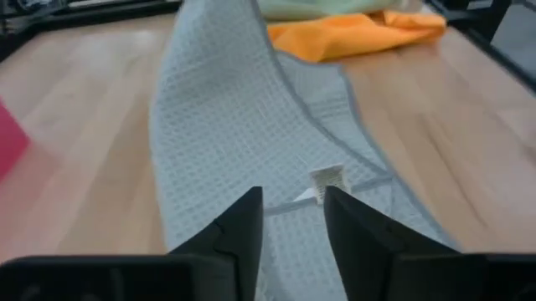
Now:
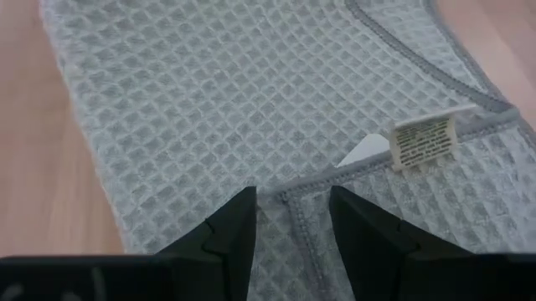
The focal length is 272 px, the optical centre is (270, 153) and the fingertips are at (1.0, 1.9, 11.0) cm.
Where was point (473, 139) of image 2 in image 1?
[366, 190]
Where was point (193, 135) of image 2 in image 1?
[210, 182]
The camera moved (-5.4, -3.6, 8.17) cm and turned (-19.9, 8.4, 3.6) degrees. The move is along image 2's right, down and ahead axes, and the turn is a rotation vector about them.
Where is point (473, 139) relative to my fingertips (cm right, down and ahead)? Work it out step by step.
Same point in image 1: (366, 190)
Lens distortion: small
With the camera's turn undone = (366, 190) rotated by (19.9, -8.4, -3.6) degrees = (323, 90)
Shift in x = 323 − 473 = -150 px
Pixels from centre = 323 − 270 = 53 px
Depth = (focal length × move right − pixels from centre × move ahead) / shift = (272 × (-5.4) − 53 × 8.17) / (-150) = (-1468.8 − 433.01) / (-150) = -1901.81 / (-150) = 12.7 cm
Right of the camera = (x − centre x) × depth / focal length = (473 − 270) × 12.7 / 272 = 9.5 cm
Down from the camera = (y − centre y) × depth / focal length = (139 − 153) × 12.7 / 272 = -0.7 cm
From the fingertips = (right, down, depth) − fingertips = (9.5, -0.7, 12.7) − (1.0, 1.9, 11.0) = (8.5, -2.6, 1.7) cm
If I closed now, would that point be between the fingertips? no
